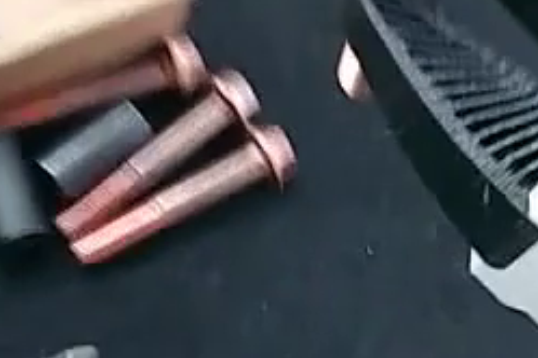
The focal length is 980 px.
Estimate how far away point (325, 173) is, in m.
0.330
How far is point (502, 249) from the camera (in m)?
0.170
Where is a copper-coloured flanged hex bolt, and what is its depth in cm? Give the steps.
Location: (230, 102)
Edges: (57, 220), (250, 84)
Apparent span = sqrt((250 - 57)^2 + (220 - 84)^2) = 236 px
Real span: about 7.9 cm
Distance from the camera = focal length * real span / apparent span = 980 * 7.9 / 236 = 32.8 cm
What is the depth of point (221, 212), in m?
0.321
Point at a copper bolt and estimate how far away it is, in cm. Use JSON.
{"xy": [173, 67], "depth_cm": 31.9}
